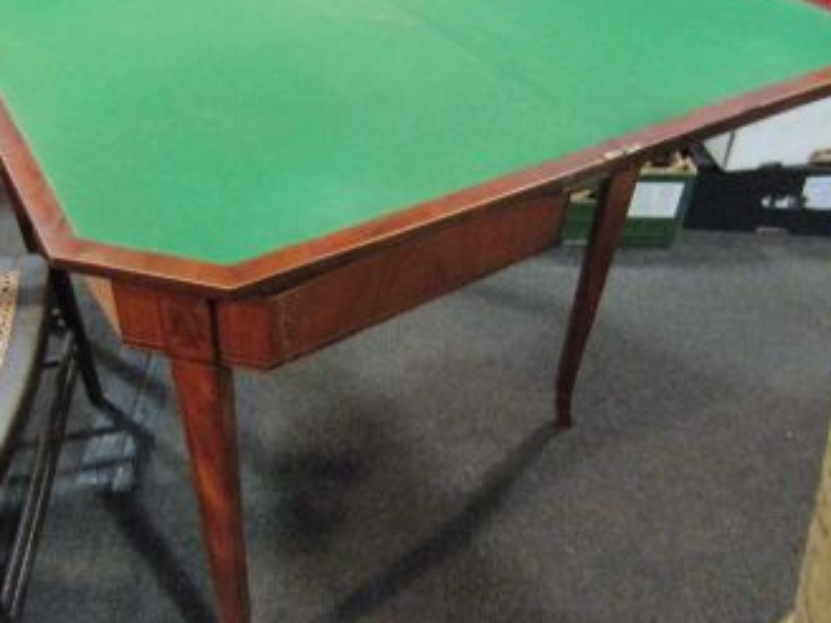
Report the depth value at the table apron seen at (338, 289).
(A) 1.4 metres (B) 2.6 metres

A

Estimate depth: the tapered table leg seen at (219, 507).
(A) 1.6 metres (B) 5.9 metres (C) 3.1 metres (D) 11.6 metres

A

